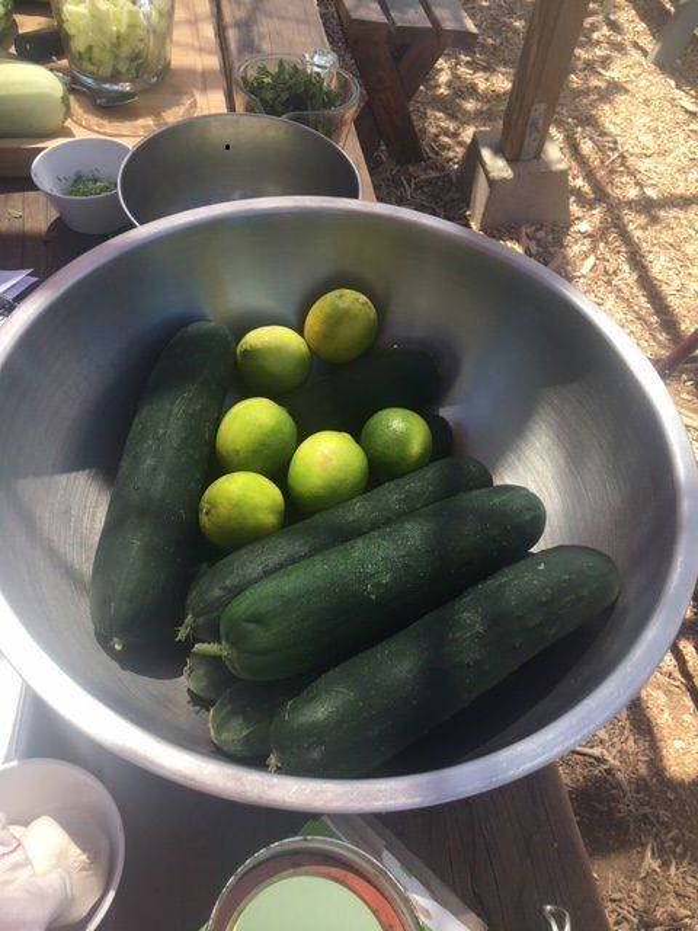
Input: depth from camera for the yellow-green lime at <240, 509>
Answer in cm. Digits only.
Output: 53
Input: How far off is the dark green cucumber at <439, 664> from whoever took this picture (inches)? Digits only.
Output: 18
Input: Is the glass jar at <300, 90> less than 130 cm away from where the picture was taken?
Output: yes
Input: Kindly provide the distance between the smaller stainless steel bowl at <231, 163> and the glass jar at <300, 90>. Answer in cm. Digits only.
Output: 12
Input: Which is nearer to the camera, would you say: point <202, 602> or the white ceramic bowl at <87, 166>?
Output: point <202, 602>
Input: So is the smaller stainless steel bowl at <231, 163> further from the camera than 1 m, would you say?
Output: no
